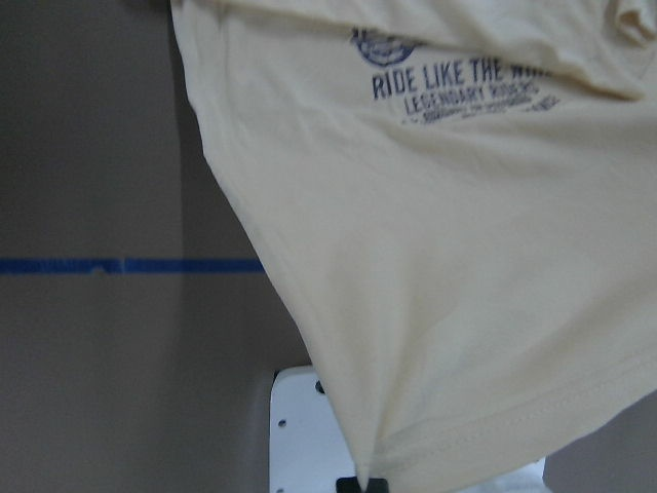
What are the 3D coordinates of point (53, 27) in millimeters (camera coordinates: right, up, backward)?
(-172, 139, -296)

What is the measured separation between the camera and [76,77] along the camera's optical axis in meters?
0.30

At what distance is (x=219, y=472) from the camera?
381mm

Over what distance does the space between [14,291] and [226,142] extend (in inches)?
6.89

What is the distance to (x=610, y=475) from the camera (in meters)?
0.46

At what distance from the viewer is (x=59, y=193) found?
0.32 m

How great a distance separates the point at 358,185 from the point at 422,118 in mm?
71

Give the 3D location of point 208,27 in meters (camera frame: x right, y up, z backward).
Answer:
(-0.079, 0.147, -0.315)

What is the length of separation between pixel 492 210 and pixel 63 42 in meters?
0.31

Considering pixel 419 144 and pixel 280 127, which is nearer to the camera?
pixel 280 127

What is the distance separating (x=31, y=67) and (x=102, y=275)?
14.0 cm

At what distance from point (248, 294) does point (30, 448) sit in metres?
0.19

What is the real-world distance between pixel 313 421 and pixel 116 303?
6.79 inches

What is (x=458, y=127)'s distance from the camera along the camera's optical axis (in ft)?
1.18

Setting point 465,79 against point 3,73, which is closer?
point 3,73

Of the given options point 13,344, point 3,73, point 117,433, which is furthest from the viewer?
point 117,433

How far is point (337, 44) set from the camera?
33.6 centimetres

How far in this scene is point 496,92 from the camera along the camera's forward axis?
0.37 meters

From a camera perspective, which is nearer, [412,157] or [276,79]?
[276,79]

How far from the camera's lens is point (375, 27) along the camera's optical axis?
1.114 ft

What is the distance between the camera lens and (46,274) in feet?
1.06

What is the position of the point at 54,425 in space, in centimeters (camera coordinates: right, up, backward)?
(-19.8, -12.8, -34.4)

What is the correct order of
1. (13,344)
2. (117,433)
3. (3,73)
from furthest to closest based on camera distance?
(117,433)
(13,344)
(3,73)
